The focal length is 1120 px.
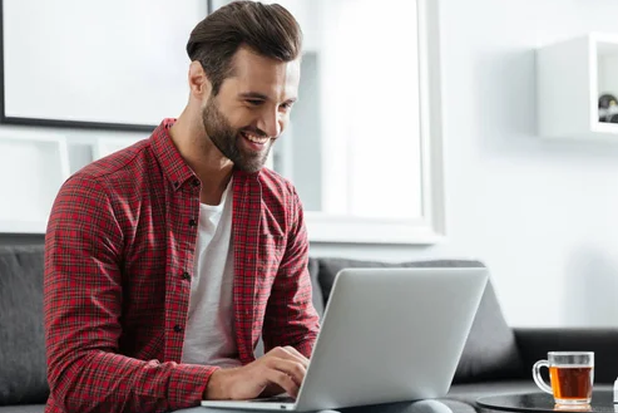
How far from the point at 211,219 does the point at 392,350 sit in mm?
456

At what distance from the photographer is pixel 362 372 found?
150 cm

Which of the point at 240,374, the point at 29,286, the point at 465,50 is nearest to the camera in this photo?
the point at 240,374

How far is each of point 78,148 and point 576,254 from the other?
1.75 metres

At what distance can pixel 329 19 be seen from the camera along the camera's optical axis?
3.28 meters

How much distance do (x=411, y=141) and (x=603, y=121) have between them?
0.71 meters

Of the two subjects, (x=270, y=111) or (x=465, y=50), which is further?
(x=465, y=50)

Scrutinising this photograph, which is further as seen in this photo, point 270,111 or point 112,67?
point 112,67

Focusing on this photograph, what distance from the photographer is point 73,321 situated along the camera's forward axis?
1589mm

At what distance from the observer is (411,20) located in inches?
135

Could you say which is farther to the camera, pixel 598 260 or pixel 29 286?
pixel 598 260

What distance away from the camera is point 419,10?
3.43m

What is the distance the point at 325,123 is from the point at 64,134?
79cm

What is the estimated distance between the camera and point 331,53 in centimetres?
328

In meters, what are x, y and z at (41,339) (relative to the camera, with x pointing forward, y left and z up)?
(2.43, 0.58, -0.29)

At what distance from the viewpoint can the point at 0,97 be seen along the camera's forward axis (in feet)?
8.93

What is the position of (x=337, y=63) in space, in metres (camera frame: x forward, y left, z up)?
(3.29, -0.08, 0.42)

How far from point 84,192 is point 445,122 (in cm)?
195

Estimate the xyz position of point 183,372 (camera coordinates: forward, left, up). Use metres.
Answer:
(1.56, 0.17, -0.23)

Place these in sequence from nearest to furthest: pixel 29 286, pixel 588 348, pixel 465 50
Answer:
1. pixel 29 286
2. pixel 588 348
3. pixel 465 50

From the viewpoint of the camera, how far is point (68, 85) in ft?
9.28

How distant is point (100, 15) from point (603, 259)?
1903 mm

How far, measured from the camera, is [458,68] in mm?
3514
